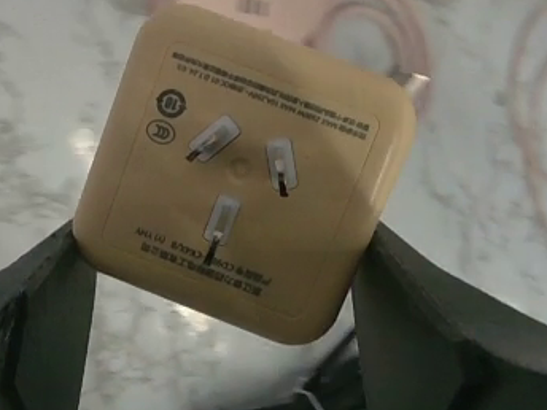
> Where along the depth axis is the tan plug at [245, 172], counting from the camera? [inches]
4.6 in
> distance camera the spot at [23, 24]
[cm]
27.4 cm
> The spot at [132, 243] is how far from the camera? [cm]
12.0 cm
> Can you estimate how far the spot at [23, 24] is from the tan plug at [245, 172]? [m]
0.206 m
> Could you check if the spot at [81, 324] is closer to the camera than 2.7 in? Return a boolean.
False
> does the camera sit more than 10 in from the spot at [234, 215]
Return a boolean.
False
